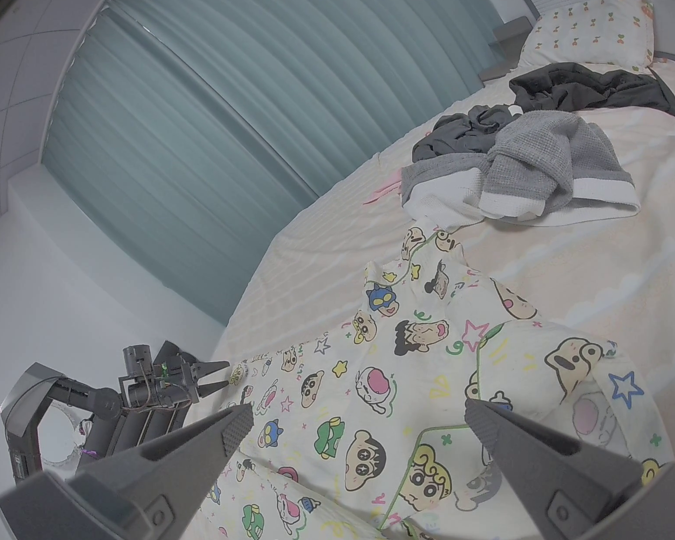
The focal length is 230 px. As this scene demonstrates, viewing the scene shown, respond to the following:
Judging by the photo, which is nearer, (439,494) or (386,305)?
(439,494)

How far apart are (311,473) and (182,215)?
1.974 m

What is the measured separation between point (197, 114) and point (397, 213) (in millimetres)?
1542

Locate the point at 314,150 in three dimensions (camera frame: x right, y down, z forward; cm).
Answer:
(-14.7, -74.0, 132.3)

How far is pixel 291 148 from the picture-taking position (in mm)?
1321

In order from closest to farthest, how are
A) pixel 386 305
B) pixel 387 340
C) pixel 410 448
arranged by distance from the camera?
pixel 410 448 → pixel 387 340 → pixel 386 305

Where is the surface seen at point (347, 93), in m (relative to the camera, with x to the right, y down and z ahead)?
(0.041, -1.021, 1.132)

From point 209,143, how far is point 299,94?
2.166 feet

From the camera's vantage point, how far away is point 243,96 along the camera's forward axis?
1133 millimetres

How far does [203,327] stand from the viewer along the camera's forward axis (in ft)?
6.745

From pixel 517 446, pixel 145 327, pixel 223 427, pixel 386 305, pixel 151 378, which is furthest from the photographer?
pixel 145 327

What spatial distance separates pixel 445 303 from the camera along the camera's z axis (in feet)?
0.682

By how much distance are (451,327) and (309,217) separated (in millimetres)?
965

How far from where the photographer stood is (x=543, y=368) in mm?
98

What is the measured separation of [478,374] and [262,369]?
0.370 m

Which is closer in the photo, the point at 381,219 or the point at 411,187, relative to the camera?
the point at 411,187

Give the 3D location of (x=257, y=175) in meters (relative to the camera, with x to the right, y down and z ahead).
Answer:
(-0.539, -0.636, 1.435)

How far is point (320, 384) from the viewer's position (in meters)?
0.270

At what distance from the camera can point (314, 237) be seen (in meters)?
0.764

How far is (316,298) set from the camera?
1.455 ft

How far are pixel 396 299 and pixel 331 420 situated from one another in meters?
0.163

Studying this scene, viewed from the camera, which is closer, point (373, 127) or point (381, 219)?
point (381, 219)

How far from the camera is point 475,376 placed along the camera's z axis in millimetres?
146
